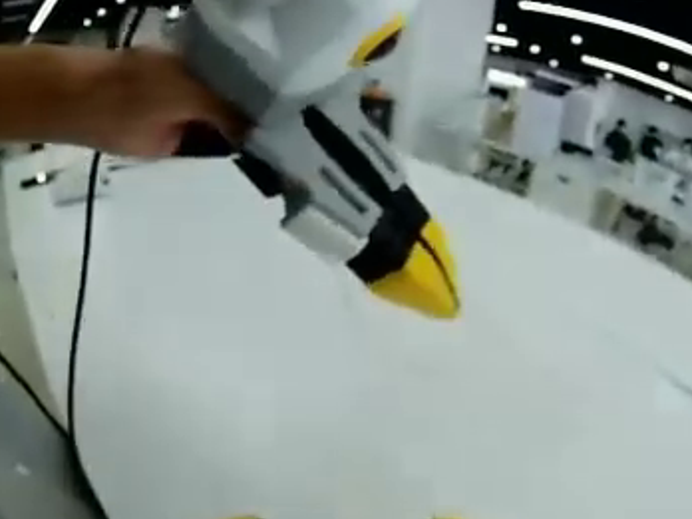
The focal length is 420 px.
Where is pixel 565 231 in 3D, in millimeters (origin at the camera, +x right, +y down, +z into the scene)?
(543, -83, 948)

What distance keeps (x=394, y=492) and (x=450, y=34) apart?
2.713m

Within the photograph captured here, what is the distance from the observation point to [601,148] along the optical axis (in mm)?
2024

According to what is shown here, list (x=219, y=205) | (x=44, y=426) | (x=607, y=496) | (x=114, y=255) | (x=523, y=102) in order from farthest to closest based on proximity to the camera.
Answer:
(x=523, y=102), (x=219, y=205), (x=114, y=255), (x=607, y=496), (x=44, y=426)

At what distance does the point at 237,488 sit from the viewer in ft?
0.787

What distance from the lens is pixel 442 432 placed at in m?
0.318

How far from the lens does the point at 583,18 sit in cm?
306.8

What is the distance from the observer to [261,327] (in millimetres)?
397

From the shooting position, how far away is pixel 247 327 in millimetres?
393

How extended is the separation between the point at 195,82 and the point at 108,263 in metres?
0.399

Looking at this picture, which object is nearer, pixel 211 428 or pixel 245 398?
pixel 211 428

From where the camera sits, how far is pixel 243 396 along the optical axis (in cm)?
31.4

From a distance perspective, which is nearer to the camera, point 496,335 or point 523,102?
point 496,335

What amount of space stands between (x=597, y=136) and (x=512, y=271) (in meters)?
1.942

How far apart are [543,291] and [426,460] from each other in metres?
0.411

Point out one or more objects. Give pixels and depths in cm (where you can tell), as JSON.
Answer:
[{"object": "black cable", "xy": [76, 329]}, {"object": "table", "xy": [539, 408], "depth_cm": 36.3}]

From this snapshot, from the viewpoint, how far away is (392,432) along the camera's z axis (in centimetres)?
31.0

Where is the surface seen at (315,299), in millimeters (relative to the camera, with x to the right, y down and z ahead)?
(-34, 44, 460)
